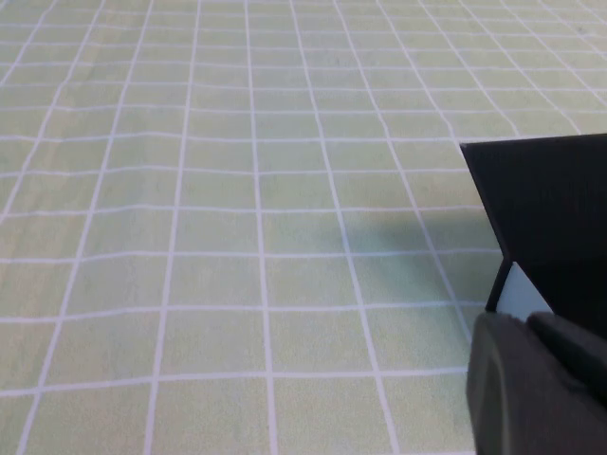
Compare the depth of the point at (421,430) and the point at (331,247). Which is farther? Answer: the point at (331,247)
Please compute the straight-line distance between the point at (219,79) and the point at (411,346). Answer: around 307 mm
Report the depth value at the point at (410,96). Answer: around 474 mm
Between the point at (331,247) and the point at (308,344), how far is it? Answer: around 71 mm
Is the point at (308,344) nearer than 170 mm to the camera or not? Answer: no
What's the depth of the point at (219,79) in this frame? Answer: around 487 mm
